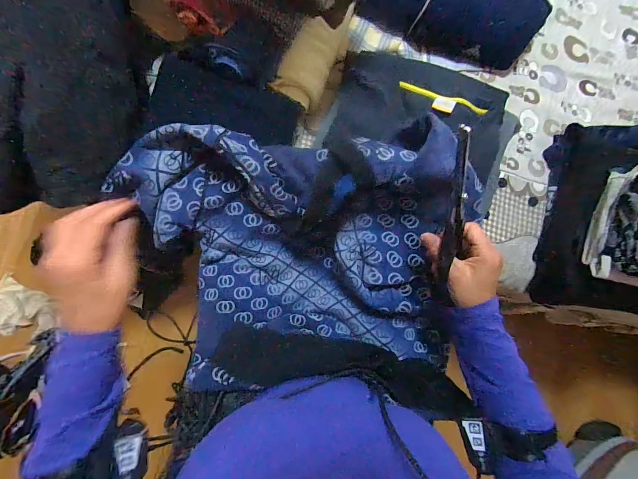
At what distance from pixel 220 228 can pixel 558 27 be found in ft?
2.413

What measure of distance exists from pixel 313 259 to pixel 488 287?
0.274 metres

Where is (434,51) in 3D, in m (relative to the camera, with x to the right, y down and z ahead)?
(0.217, -0.352, 0.578)

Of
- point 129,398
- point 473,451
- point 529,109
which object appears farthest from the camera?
point 129,398

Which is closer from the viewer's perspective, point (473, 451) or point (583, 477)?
point (473, 451)

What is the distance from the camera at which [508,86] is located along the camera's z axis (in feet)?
1.903

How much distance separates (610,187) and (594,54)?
0.351 m

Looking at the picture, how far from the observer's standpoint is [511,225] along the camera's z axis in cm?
54.2

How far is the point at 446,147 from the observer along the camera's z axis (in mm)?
394

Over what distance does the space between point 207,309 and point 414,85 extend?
480 millimetres

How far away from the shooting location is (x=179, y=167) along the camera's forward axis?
1.437 feet

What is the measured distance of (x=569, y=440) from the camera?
0.983 meters

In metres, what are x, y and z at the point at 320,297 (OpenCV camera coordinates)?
(0.002, 0.104, 0.551)

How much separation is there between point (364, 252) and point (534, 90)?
1.492 feet

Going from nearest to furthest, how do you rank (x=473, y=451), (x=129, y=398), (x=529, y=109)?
(x=473, y=451) < (x=529, y=109) < (x=129, y=398)

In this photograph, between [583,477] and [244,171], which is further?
[583,477]

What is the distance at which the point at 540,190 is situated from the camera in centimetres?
55.1

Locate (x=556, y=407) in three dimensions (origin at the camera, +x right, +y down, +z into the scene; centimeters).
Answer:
(78.7, 55.7, 102.3)

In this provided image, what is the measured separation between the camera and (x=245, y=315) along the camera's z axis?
0.495m

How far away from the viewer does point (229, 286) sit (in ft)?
1.634

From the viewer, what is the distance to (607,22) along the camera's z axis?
0.616m

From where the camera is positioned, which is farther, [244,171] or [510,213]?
[510,213]

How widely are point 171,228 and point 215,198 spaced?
76 millimetres
